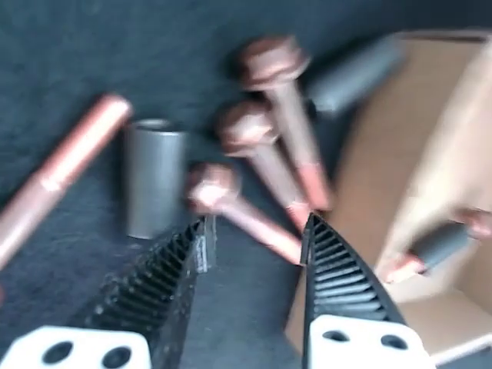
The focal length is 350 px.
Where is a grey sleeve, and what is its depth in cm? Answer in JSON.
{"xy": [154, 177], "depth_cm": 14.1}
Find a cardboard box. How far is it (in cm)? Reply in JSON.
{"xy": [384, 161], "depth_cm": 16.7}
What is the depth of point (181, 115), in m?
0.147
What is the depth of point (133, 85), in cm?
13.5
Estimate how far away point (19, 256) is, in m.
0.146
